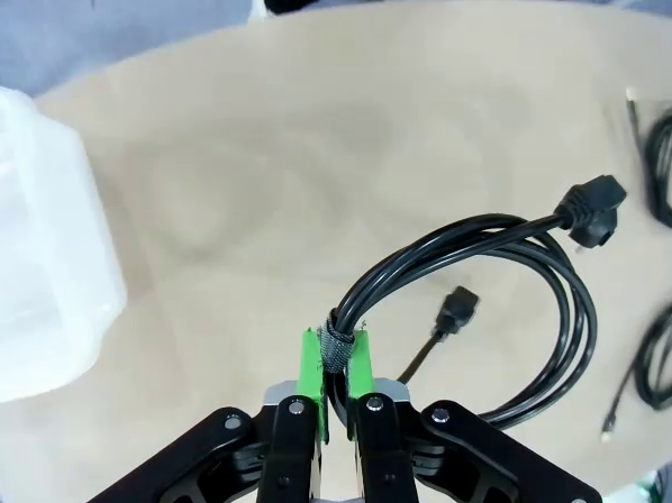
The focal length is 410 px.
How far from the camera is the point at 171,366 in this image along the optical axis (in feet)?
1.096

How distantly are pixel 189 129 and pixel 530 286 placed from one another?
1.038ft

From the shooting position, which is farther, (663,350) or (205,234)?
(663,350)

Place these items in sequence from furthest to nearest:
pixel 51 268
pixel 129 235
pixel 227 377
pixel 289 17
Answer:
pixel 227 377 > pixel 129 235 > pixel 289 17 > pixel 51 268

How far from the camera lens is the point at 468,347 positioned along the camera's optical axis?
339 mm

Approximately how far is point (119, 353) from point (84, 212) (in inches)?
5.51

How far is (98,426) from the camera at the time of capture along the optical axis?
0.345 meters

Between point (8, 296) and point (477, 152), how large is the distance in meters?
0.456

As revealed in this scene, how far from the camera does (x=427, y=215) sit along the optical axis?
31.7 cm

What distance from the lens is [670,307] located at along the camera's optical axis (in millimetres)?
344

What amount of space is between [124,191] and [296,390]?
267mm

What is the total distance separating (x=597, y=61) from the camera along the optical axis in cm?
29.5

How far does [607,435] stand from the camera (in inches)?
14.60

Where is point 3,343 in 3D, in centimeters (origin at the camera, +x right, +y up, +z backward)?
(-34.8, -9.5, -31.7)

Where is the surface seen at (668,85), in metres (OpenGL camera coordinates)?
(0.349, 0.175, -0.299)

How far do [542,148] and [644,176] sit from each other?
13.0cm

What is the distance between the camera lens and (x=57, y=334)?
0.313 meters

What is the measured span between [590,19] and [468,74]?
15.4cm

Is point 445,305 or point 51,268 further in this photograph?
point 445,305

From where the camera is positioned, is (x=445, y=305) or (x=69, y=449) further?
(x=69, y=449)

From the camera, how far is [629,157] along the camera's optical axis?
312mm

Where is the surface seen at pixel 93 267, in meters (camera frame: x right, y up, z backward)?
(-0.178, -0.012, -0.263)

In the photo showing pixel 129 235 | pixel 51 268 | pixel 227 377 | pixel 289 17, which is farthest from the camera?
pixel 227 377
